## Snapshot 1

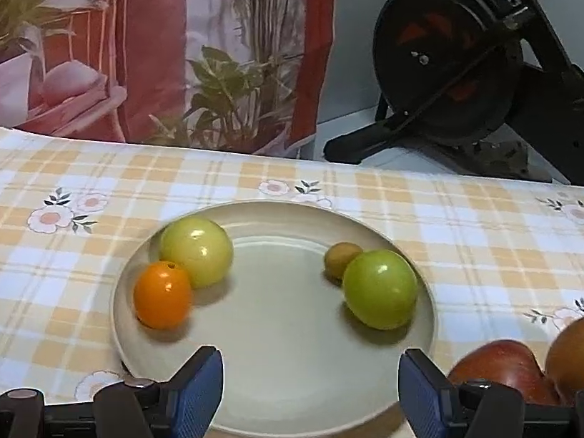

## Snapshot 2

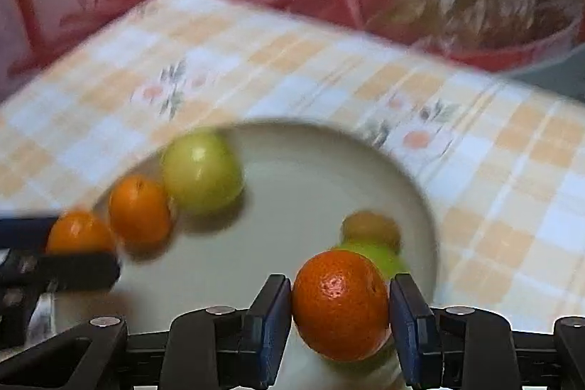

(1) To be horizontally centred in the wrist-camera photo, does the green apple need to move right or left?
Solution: Right.
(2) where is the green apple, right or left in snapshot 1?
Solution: Right.
